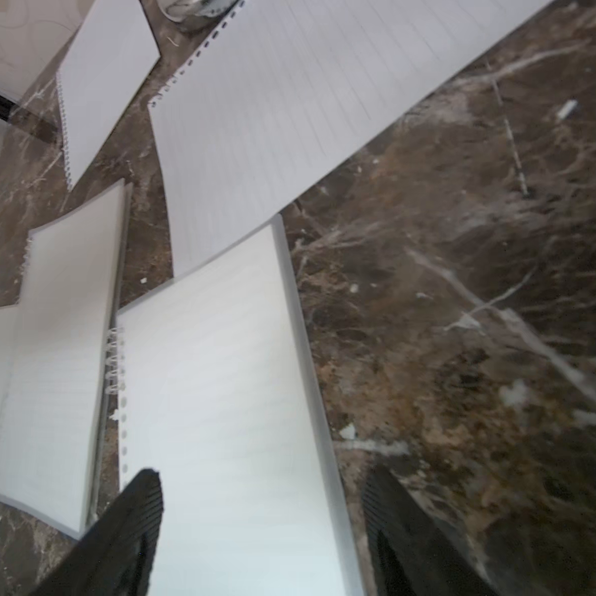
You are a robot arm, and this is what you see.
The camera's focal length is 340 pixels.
1. The lined notebook at (312, 65), left or right of the fingertips, and how much?
a) left: 27mm
b) right: 27mm
b
2. if the hand moves 100mm straight ahead, does it still fall short of the lined notebook at (312, 65)
a) No
b) Yes
b
3. Along the gripper frame's vertical axis, how far is the lined notebook at (312, 65) from where the gripper points?
a) up: 110mm
b) down: 110mm
a
